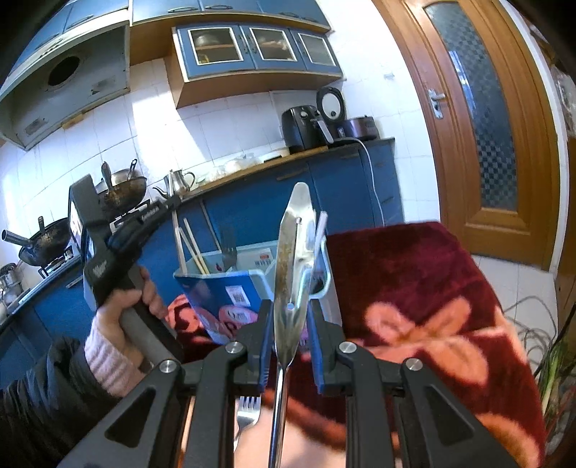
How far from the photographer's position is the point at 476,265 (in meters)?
0.24

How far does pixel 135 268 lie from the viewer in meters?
0.19

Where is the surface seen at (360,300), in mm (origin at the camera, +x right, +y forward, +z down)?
(97, 284, 68)

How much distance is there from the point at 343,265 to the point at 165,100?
1.27 m

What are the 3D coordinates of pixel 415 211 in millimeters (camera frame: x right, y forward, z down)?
(877, 1336, -264)

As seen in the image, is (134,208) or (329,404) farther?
(134,208)

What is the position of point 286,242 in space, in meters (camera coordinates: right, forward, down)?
(-0.001, 0.123, -0.004)

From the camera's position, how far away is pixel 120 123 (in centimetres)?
76.8

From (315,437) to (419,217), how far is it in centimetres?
153.3

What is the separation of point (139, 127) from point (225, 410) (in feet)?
4.30

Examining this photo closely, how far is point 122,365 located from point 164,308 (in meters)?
0.08

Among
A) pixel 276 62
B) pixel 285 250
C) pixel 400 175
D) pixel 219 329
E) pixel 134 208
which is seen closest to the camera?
pixel 285 250

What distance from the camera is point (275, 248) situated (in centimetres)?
25.4

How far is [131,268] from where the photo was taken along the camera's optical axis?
0.18 meters

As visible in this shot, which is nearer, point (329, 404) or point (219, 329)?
point (329, 404)

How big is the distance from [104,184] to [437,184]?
166.3 centimetres

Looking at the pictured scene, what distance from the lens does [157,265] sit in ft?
1.99

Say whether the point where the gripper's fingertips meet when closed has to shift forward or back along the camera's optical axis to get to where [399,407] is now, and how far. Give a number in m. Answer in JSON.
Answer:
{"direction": "back", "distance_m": 0.072}

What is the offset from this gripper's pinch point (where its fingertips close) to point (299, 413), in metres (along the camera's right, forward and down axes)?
(0.008, 0.030, 0.111)

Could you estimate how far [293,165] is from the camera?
0.84 metres

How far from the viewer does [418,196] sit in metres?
1.27

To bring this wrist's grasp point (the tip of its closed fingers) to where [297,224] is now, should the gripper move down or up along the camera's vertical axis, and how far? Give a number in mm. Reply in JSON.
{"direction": "up", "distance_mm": 51}

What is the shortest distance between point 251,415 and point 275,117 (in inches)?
60.04

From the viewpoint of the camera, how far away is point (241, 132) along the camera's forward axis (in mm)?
1179

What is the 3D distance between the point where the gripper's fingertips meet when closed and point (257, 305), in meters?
0.09

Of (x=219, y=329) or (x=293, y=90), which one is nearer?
(x=219, y=329)

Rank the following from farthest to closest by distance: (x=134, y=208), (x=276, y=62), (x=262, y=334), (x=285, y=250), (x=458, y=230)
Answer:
(x=458, y=230) > (x=276, y=62) > (x=134, y=208) > (x=285, y=250) > (x=262, y=334)
